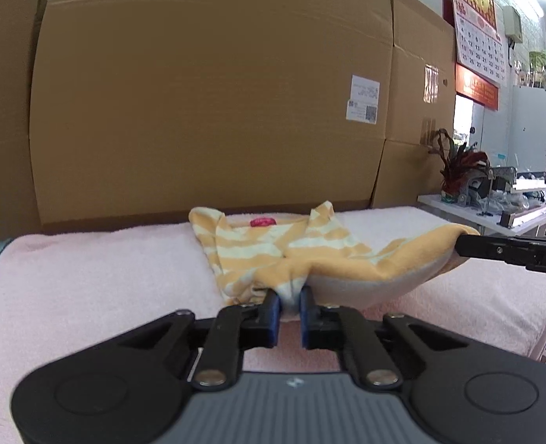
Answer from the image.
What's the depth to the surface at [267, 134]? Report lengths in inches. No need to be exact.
19

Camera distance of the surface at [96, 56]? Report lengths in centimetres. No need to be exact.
33

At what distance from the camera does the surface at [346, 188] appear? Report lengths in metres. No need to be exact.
0.60

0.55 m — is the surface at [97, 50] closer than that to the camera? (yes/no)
Yes

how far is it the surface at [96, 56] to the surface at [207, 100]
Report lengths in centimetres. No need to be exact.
20

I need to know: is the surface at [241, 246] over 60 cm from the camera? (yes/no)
No

